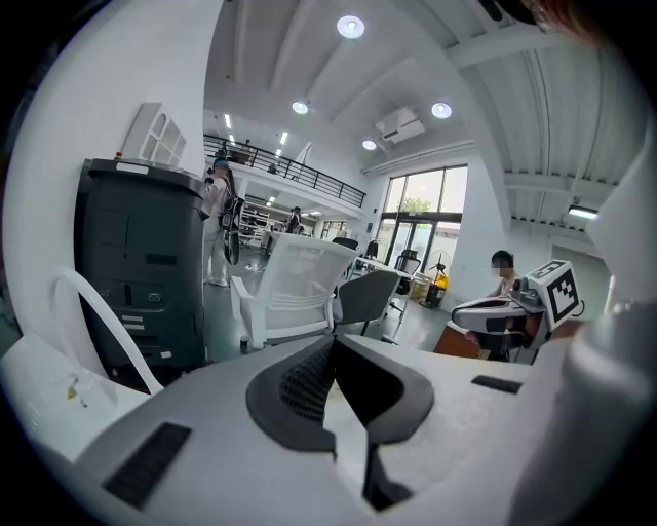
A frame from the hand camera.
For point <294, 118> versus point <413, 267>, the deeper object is point <294, 118>.
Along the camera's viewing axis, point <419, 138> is 3.9 m out.
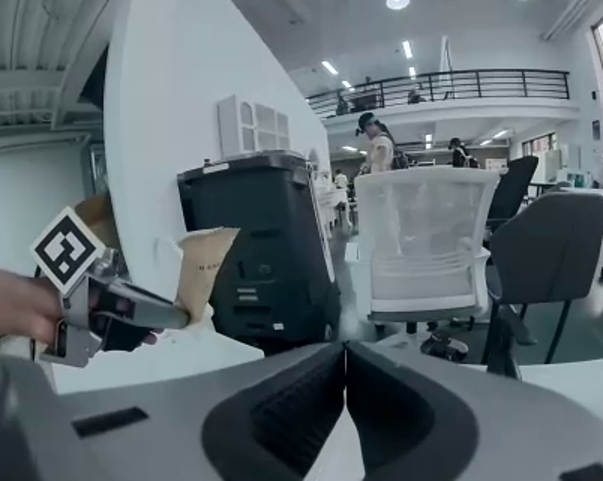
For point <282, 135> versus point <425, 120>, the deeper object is point <425, 120>.
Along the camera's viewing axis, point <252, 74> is 2.4 m out.
